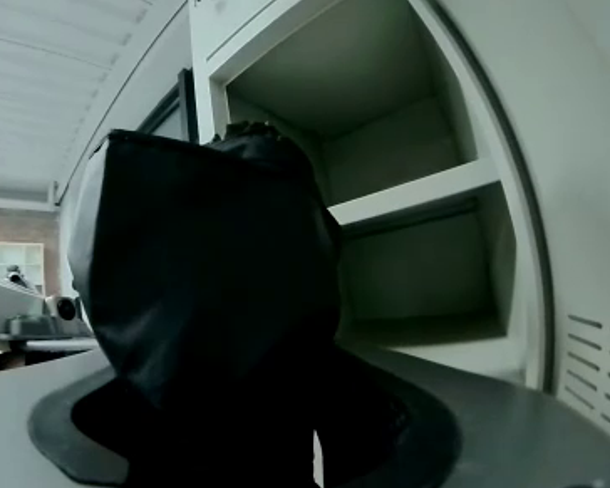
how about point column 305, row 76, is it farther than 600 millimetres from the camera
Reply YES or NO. NO
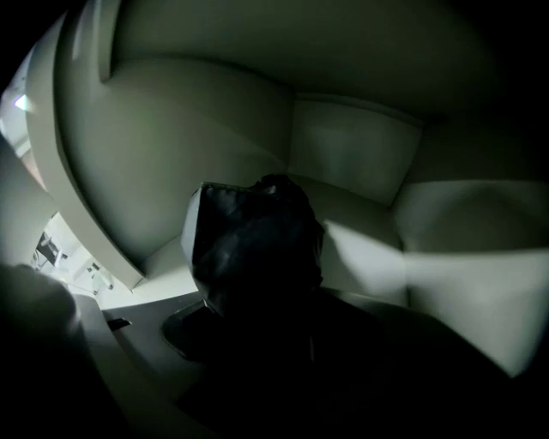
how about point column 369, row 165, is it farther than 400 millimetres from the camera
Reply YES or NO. NO
